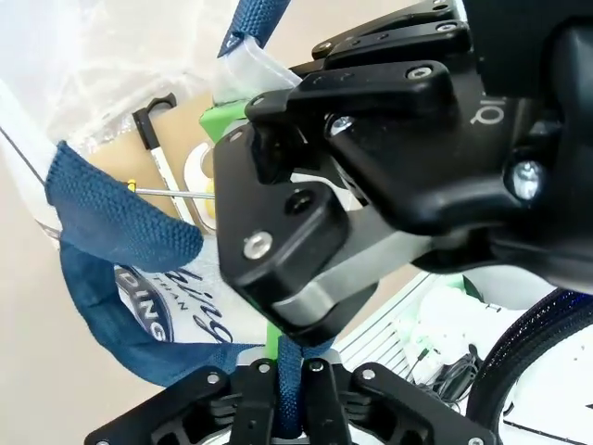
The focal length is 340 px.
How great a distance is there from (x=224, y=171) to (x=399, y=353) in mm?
753

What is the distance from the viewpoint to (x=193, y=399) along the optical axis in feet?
0.28

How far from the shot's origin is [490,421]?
11.5 cm

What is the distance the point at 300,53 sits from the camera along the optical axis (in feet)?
1.23

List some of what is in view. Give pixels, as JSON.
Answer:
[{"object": "navy strap handle", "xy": [140, 346]}]

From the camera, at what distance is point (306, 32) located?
0.37m

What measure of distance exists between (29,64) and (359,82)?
1.187 ft

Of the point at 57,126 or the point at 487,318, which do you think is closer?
the point at 57,126

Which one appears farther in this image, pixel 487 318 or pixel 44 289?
pixel 487 318

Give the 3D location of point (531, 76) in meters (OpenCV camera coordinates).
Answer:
(0.034, -0.022, 0.037)

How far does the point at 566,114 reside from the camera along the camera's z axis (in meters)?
0.04

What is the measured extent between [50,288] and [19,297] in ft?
0.13

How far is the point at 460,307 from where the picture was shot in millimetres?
648

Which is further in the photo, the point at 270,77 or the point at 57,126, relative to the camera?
the point at 57,126

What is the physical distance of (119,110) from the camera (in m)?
0.29

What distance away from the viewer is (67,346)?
0.29 meters

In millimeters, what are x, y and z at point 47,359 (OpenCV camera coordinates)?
(-273, 145, 275)

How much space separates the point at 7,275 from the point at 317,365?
33.8cm
